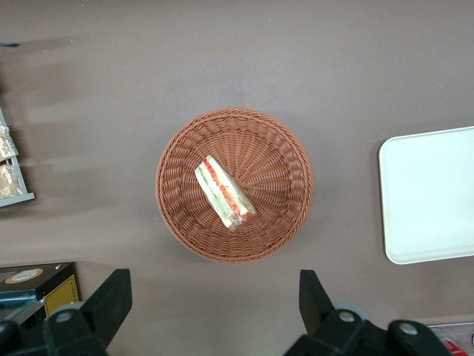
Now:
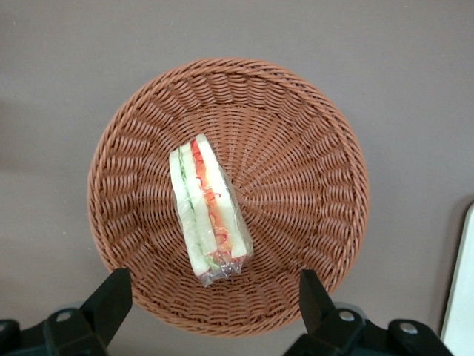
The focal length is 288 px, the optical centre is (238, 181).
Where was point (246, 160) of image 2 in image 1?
[238, 161]
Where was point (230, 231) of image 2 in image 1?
[237, 202]
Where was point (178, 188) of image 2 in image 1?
[205, 188]
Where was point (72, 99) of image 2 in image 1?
[130, 155]
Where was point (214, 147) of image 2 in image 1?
[217, 159]
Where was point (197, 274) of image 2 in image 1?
[228, 227]
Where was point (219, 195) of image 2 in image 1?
[227, 186]
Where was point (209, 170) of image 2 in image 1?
[218, 174]
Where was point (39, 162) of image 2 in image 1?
[122, 196]
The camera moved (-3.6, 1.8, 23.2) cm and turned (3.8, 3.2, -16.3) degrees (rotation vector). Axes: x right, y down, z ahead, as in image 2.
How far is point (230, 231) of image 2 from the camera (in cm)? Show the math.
Same point in image 1: (237, 202)
Lens distortion: small
With the camera's turn undone = (237, 202) rotated by (-3.8, -3.2, 16.3) degrees = (212, 218)
Shift in x = 212 - 230 = -18 px
Pixels from centre = 212 - 238 = -26 px
Depth = (focal length * move right - pixels from centre * move ahead) / shift = (288 * (-3.6) - (-26) * 23.2) / (-18) = (-1036.8 - (-603.2)) / (-18) = -433.6 / (-18) = 24.1 cm
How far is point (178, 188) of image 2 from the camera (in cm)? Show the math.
Same point in image 1: (205, 188)
Lens distortion: small
With the camera's turn undone = (205, 188) rotated by (-3.8, -3.2, 16.3) degrees = (185, 195)
Shift in x = 185 - 178 = 7 px, too small to triangulate
Depth by eye ~ 27.0 cm
